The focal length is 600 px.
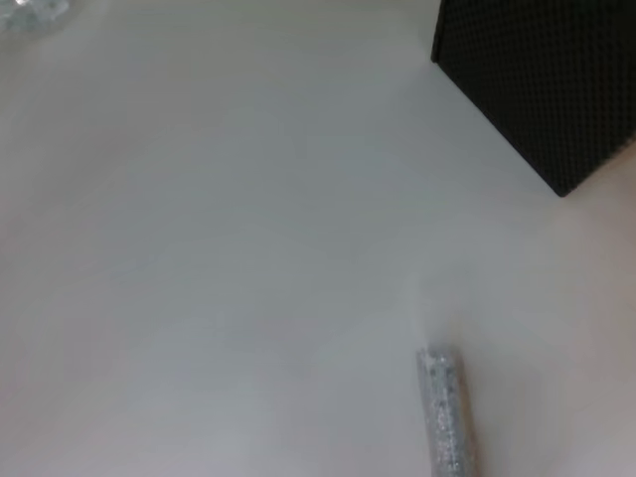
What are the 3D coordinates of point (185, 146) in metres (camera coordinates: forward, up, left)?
(0.224, 0.035, 0.052)

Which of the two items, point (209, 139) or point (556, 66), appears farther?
point (209, 139)

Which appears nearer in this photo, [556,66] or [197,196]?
[556,66]

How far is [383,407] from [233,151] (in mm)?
105

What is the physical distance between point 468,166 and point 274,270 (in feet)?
0.257

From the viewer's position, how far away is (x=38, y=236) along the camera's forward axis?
0.721 ft

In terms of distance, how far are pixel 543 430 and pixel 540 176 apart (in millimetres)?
85

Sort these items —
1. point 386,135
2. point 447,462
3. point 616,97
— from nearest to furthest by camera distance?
1. point 616,97
2. point 447,462
3. point 386,135

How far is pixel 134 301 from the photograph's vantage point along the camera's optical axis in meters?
0.212

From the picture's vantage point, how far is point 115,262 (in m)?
0.216

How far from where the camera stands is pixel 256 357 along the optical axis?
0.672 feet

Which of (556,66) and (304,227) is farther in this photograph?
(304,227)

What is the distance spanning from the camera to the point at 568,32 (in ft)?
0.485

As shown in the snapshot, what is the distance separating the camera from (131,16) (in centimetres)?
23.7

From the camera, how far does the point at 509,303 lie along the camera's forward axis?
203 millimetres

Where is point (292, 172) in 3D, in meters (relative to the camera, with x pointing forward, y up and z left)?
(0.219, 0.025, 0.012)

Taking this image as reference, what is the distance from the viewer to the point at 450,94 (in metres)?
0.222

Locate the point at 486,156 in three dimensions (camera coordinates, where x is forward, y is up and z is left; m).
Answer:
(0.215, 0.030, -0.058)

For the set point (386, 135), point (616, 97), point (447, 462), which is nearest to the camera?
point (616, 97)

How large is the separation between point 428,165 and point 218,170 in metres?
0.077

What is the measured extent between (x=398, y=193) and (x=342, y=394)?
7.2cm

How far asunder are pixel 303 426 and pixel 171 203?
9.2cm

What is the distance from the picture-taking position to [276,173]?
21.9cm
